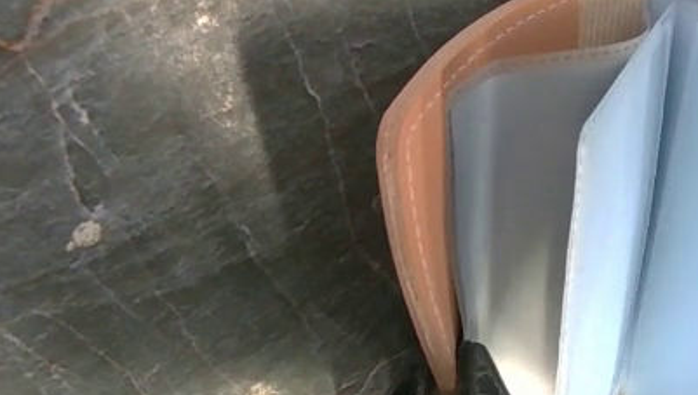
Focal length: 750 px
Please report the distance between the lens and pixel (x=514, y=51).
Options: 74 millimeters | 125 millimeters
125 millimeters

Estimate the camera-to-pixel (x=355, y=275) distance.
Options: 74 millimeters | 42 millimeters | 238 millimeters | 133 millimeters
133 millimeters

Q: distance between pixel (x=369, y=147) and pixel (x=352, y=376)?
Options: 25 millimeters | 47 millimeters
47 millimeters

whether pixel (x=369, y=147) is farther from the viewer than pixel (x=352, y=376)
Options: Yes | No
No

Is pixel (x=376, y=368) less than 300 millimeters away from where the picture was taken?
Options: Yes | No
Yes

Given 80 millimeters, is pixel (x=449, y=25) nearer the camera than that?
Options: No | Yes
No

